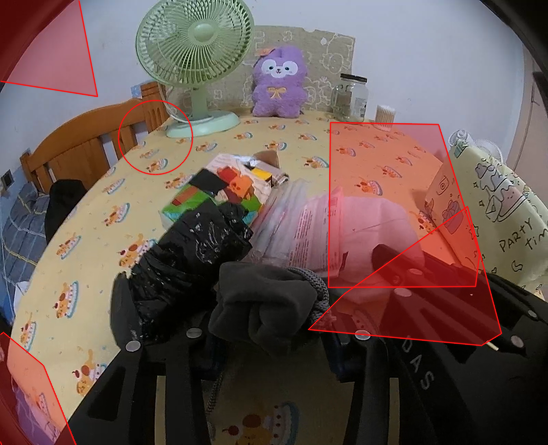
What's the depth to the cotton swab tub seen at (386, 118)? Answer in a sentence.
Judging by eye, the cotton swab tub seen at (386, 118) is 46 cm from the camera.
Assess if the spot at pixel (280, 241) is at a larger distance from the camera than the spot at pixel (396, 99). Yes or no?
No
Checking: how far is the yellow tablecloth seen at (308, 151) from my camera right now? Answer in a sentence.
The scene depth at the yellow tablecloth seen at (308, 151) is 31 cm.
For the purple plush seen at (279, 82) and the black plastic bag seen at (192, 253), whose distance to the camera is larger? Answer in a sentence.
In terms of distance to the camera, between the purple plush seen at (279, 82) and the black plastic bag seen at (192, 253) the larger belongs to the purple plush.
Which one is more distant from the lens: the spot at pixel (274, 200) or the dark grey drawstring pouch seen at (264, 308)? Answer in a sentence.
Between the spot at pixel (274, 200) and the dark grey drawstring pouch seen at (264, 308), the greater distance from the camera belongs to the spot at pixel (274, 200).
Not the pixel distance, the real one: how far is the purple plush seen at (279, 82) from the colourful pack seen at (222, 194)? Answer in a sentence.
The distance from the purple plush seen at (279, 82) to the colourful pack seen at (222, 194) is 45 cm.
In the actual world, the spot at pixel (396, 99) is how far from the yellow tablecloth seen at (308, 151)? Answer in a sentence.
distance from the spot at pixel (396, 99) to the yellow tablecloth seen at (308, 151) is roughly 53 cm
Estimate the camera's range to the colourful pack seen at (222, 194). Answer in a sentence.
The colourful pack seen at (222, 194) is at a depth of 14 cm.
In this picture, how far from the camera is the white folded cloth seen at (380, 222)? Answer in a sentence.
Measured from the camera, the white folded cloth seen at (380, 222) is 13 cm away.
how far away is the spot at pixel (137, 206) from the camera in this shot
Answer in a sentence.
The range from the camera to the spot at pixel (137, 206) is 20 cm.
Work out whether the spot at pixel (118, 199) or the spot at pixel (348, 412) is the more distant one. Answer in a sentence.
Between the spot at pixel (348, 412) and the spot at pixel (118, 199), the one that lies farther from the camera is the spot at pixel (118, 199).
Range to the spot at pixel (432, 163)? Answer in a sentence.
Seen from the camera, the spot at pixel (432, 163) lies at a depth of 34 cm.
